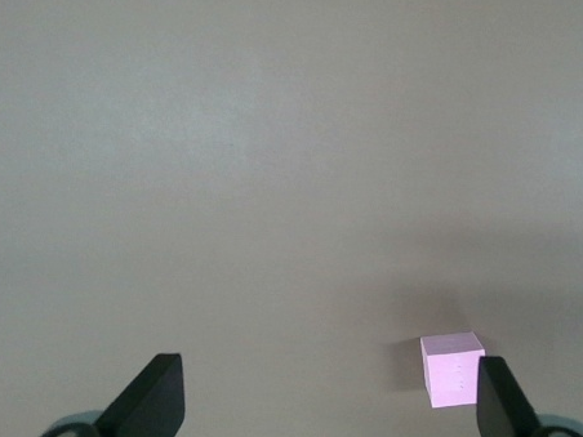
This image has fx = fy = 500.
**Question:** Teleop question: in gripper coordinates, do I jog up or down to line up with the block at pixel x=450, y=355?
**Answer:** Move down.

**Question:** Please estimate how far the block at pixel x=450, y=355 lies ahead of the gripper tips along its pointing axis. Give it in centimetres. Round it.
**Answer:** 36 cm more.

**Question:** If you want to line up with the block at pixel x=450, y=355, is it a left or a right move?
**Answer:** Right!

